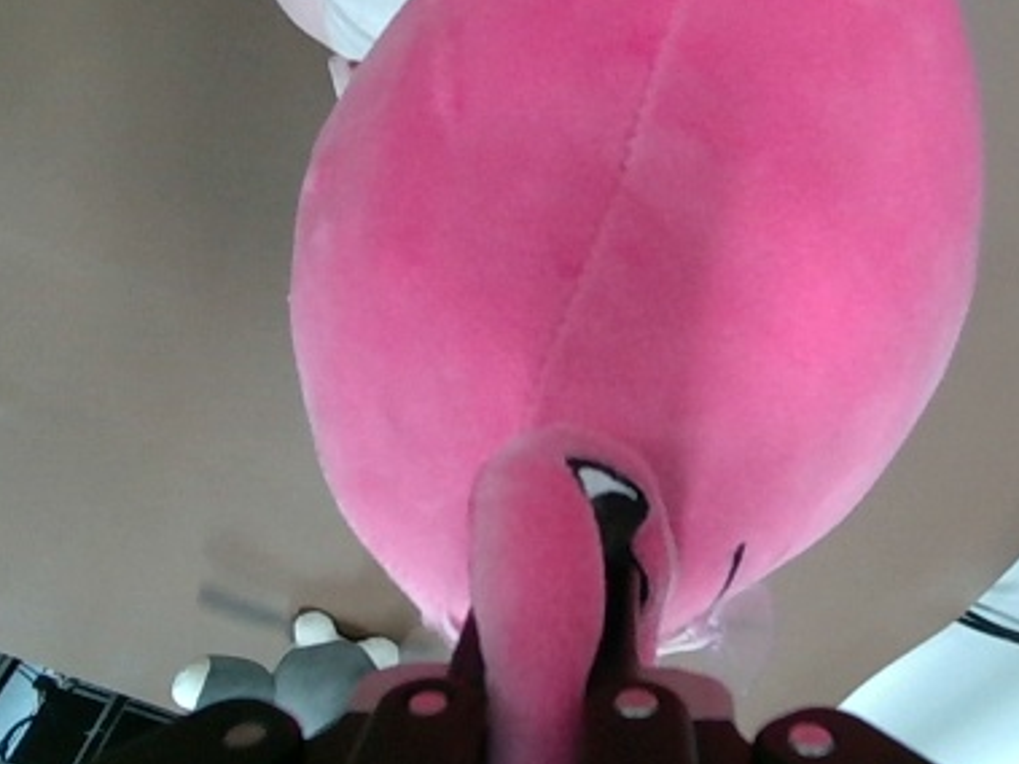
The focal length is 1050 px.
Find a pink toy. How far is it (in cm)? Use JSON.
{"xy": [649, 170], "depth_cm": 16.3}
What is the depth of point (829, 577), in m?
0.853
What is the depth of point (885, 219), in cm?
17.1
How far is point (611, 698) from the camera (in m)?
0.121
